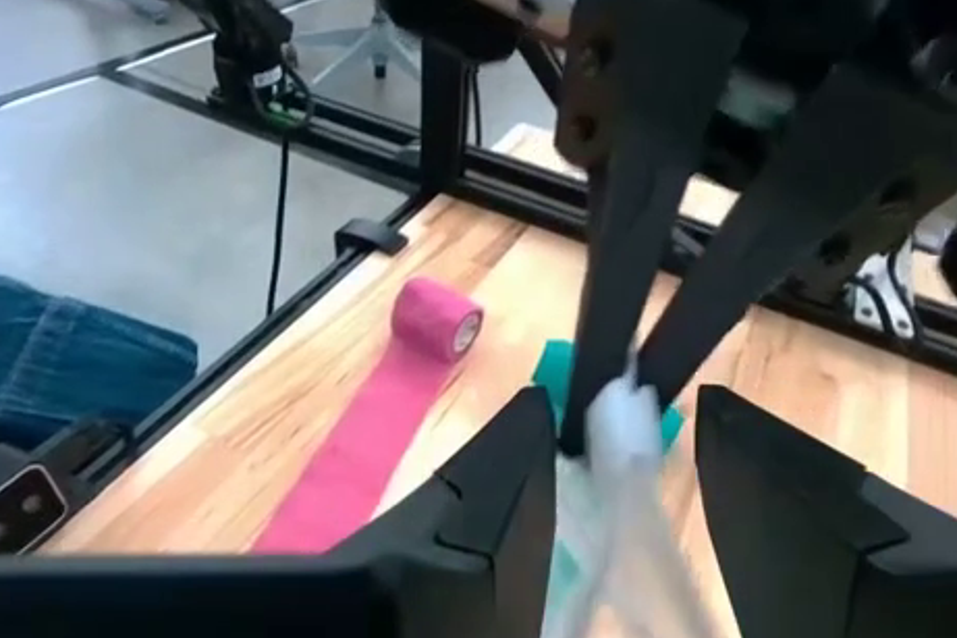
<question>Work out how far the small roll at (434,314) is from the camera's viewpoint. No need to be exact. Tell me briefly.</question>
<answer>About 479 millimeters from the camera.</answer>
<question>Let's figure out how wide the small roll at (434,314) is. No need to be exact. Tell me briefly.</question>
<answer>Approximately 64 millimeters.</answer>
